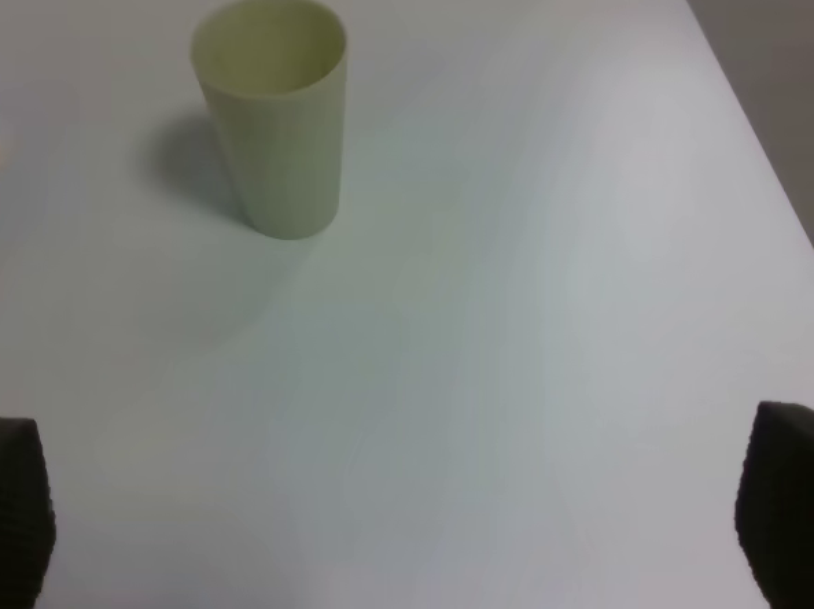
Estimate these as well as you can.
Prompt: Suppose you drive the end effector forward by 22 cm. Would you still come up short of the pale green cup? Answer yes or no.
Response: yes

Prompt: What's the image-vertical offset of the pale green cup from the gripper's line in the wrist camera?
Response: 2.2 cm up

Prompt: With respect to the gripper, is the pale green cup located on the left or on the right?
Response: left

